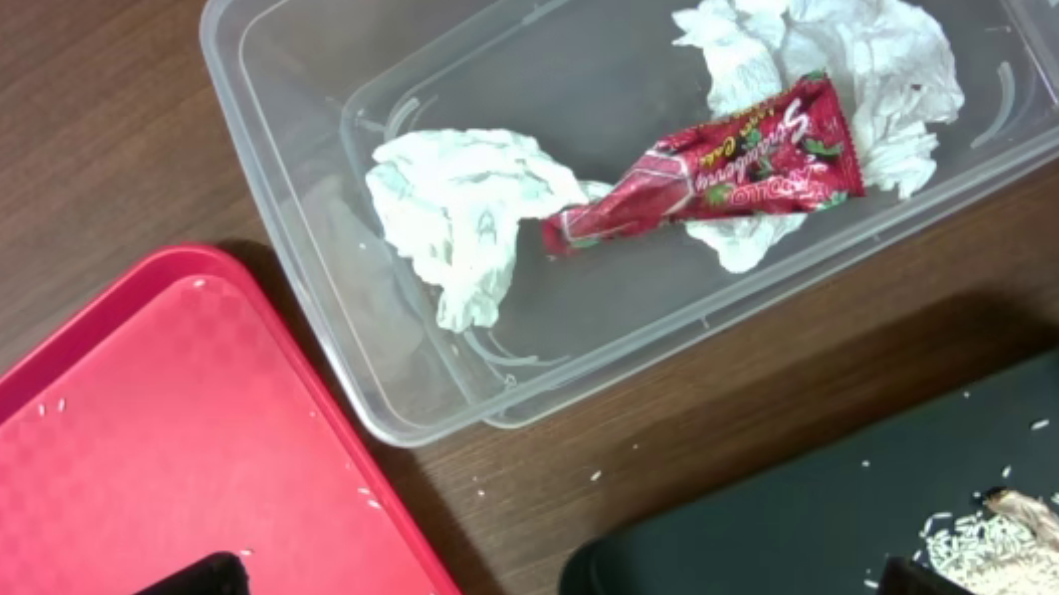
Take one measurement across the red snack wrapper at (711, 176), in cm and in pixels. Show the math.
Physical size: about 13.2 cm
Edge pixels: (545, 232), (846, 132)
Apparent size = sqrt((846 - 545)^2 + (232 - 132)^2) = 317 px
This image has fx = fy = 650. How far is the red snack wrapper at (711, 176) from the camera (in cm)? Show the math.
Distance = focal length * physical size / apparent size = 650 * 13.2 / 317 = 27.1 cm
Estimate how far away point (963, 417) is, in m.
0.28
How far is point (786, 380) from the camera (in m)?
0.30
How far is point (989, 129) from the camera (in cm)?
28.7
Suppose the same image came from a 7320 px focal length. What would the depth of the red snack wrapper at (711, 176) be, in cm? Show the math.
Distance = focal length * physical size / apparent size = 7320 * 13.2 / 317 = 304.8 cm
